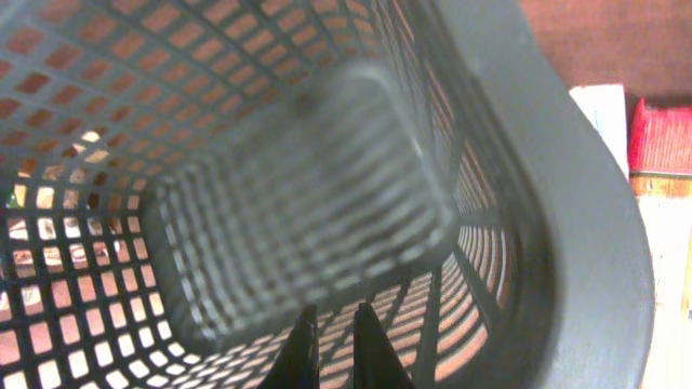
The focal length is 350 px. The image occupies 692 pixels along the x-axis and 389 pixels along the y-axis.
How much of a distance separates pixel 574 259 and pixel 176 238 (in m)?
0.454

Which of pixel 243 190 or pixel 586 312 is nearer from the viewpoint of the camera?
pixel 586 312

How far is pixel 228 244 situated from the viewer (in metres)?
0.418

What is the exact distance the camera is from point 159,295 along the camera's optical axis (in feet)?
1.417

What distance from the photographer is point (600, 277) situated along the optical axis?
73 mm

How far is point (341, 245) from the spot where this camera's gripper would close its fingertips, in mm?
278

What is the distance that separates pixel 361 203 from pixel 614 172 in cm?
29.7

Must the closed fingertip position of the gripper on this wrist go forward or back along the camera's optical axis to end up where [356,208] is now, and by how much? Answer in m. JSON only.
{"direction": "forward", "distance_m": 0.274}

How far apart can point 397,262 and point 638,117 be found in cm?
24.2

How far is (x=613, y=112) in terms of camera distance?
0.823 ft

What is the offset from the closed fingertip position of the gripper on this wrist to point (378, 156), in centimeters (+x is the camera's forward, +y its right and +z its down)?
(27.0, 3.8, -7.3)

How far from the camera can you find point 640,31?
0.306m

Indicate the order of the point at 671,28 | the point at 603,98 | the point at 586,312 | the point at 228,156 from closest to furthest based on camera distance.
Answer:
the point at 586,312 < the point at 603,98 < the point at 671,28 < the point at 228,156

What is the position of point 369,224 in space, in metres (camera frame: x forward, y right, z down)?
(0.364, 0.027, 0.032)

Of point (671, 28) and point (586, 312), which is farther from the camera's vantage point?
point (671, 28)

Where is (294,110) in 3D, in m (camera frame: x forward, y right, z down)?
(0.396, -0.054, -0.093)

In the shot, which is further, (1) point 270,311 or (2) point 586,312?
(1) point 270,311

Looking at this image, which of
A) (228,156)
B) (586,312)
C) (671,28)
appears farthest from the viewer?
(228,156)

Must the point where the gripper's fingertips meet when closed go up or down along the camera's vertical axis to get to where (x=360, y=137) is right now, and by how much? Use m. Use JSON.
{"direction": "up", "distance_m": 0.093}

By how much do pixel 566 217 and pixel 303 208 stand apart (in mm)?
326

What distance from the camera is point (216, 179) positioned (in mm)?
428

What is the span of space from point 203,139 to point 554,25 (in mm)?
385

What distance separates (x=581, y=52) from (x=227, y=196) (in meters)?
0.396

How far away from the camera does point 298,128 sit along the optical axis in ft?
1.291

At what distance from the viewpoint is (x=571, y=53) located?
32.4 cm

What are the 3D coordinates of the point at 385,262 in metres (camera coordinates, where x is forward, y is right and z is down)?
(0.357, 0.043, 0.070)

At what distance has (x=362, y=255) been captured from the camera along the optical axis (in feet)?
1.195
